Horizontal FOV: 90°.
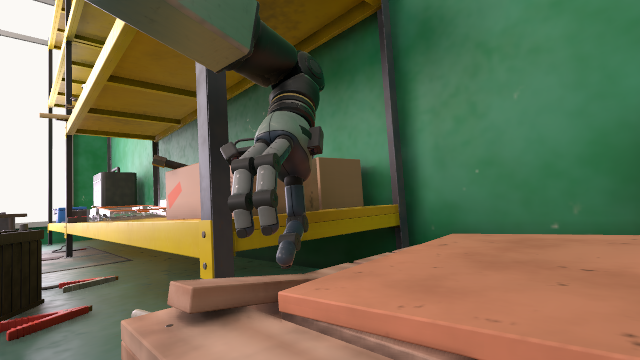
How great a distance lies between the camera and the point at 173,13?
293mm

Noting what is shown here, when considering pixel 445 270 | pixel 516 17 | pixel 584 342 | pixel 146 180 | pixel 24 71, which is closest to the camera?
pixel 584 342

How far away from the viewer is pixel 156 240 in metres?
0.636

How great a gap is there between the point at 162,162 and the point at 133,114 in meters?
1.239

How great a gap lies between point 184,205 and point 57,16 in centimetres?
306.0

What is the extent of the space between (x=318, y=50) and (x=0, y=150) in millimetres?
3546

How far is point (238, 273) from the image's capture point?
3.527 ft

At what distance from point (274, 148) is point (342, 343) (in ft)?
0.552

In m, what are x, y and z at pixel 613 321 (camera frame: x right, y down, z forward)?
(0.166, 0.080, 0.180)

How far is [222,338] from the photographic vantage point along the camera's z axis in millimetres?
237

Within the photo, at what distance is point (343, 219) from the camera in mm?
647

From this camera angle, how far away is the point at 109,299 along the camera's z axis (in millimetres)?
841

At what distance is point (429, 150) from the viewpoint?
2.559 feet

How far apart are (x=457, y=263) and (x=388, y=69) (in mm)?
578

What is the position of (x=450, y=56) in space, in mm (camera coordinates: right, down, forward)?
(304, -287, 743)

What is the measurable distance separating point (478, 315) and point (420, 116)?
661 millimetres

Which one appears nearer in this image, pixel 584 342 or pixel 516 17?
pixel 584 342

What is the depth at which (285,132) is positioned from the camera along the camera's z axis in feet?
1.062

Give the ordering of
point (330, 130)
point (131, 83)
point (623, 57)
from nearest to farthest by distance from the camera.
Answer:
point (623, 57) < point (330, 130) < point (131, 83)

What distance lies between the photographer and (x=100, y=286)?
101.0 centimetres

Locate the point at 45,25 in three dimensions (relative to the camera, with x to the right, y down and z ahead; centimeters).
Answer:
(-284.1, -159.9, 330.7)

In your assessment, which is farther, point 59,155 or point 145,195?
point 59,155

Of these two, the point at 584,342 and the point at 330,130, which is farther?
the point at 330,130
